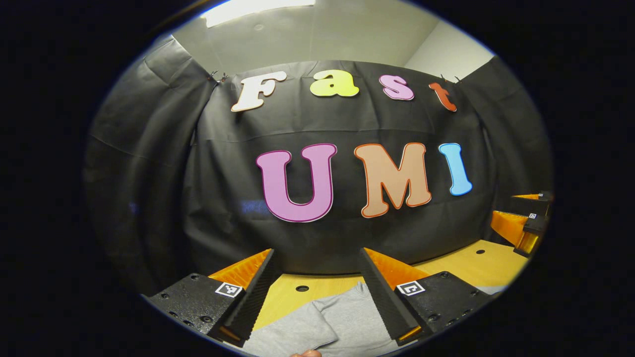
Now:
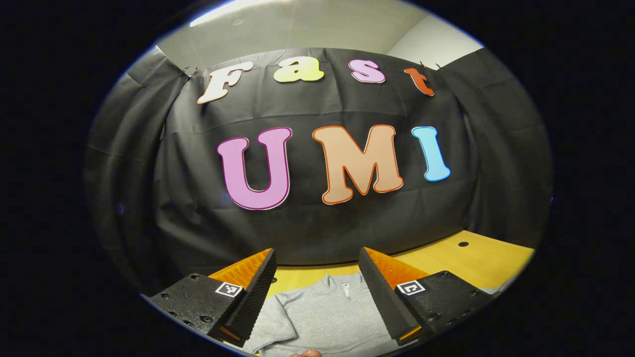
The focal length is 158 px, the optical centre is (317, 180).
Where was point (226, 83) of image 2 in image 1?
[261, 92]
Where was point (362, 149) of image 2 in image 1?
[397, 167]
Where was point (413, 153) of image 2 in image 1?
[441, 170]
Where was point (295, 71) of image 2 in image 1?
[331, 85]
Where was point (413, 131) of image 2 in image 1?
[440, 147]
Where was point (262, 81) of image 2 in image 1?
[299, 93]
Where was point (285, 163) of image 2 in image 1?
[329, 179]
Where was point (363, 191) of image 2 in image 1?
[397, 205]
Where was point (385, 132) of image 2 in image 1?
[417, 149]
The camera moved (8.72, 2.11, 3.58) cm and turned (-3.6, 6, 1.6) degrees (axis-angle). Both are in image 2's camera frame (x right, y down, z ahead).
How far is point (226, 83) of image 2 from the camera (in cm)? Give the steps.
Match in image 1: (261, 92)
Lens distortion: too large to triangulate
Depth ~ 56.1 cm
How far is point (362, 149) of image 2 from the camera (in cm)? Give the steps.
Match in image 1: (397, 167)
Lens distortion: too large to triangulate
Depth ~ 54.7 cm
